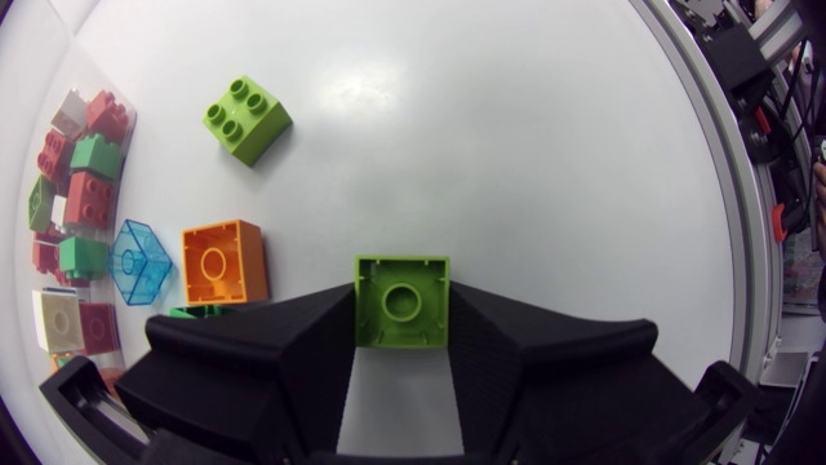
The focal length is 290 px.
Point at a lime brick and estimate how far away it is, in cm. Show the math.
Position in the image: (403, 300)
Edge pixels: (402, 256), (402, 348)
Apparent size = 348 − 256 = 92 px
Real size ≈ 3.3 cm
Distance = focal length × real size / apparent size = 290 × 3.3 / 92 = 10.4 cm
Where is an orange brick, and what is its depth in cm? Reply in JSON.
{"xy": [222, 262], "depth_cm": 10.4}
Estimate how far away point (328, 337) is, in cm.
6.3
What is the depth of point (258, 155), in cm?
12.7
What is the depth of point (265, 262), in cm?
11.8
